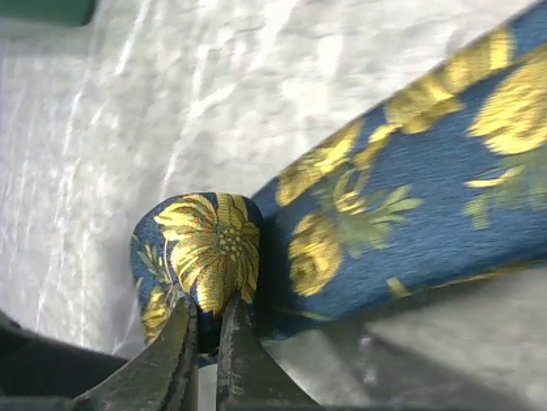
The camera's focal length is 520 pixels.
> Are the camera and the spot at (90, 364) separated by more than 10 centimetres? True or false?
true
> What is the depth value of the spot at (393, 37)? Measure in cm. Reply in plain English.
From the lens, the spot at (393, 37) is about 13.3 centimetres away.
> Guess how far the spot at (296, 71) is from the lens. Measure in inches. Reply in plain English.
Measured from the camera, the spot at (296, 71) is 6.3 inches away.
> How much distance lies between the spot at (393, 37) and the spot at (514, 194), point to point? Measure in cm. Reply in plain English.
The 3D distance between the spot at (393, 37) and the spot at (514, 194) comes to 6.0 centimetres.
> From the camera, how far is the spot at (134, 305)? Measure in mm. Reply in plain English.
The depth of the spot at (134, 305) is 256 millimetres.
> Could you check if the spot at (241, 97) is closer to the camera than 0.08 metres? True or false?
false
